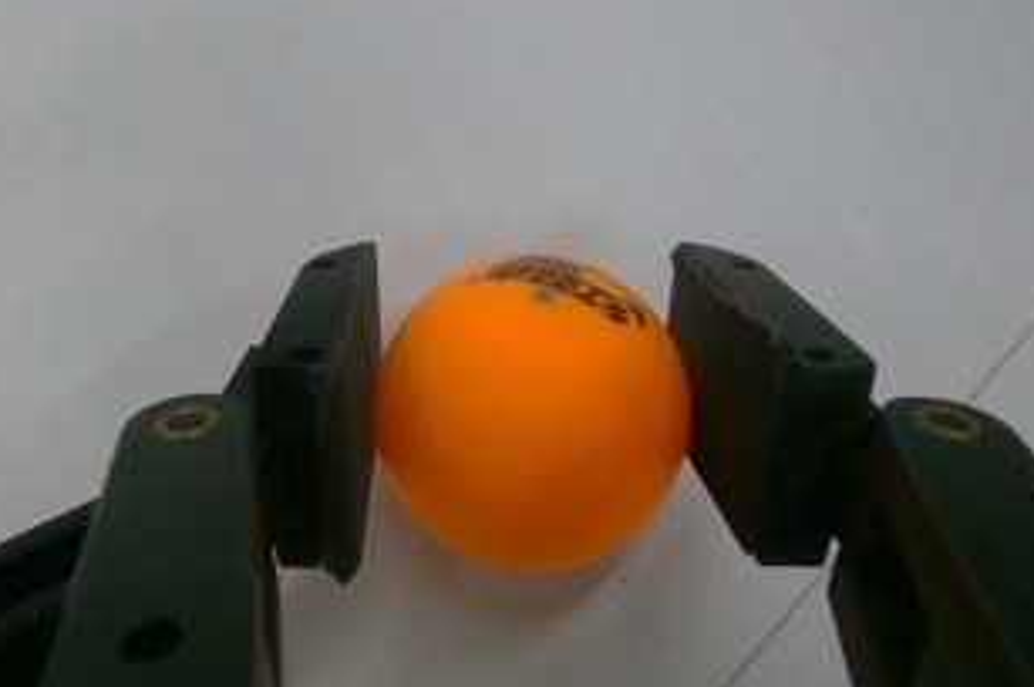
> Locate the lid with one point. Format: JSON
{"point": null}
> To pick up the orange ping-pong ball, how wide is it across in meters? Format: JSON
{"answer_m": 0.038}
